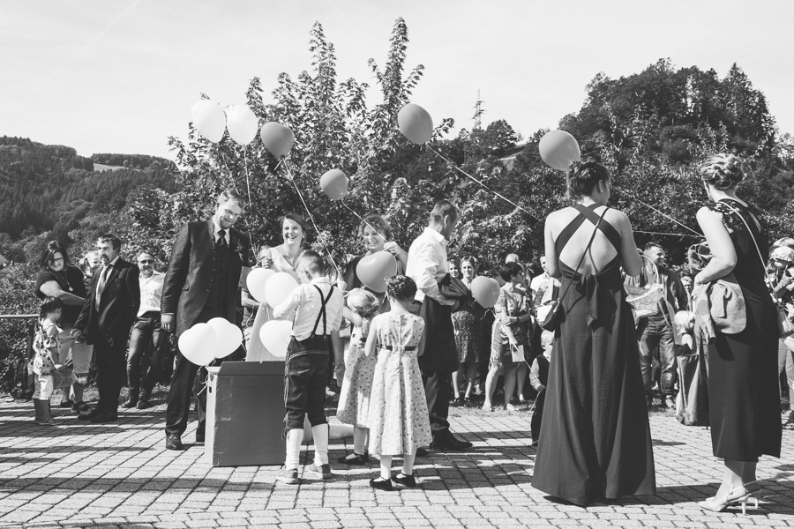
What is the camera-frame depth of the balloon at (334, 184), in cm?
771.1
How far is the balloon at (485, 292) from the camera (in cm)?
692.2
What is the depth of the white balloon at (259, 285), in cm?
612.9
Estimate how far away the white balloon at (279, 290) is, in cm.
583.2
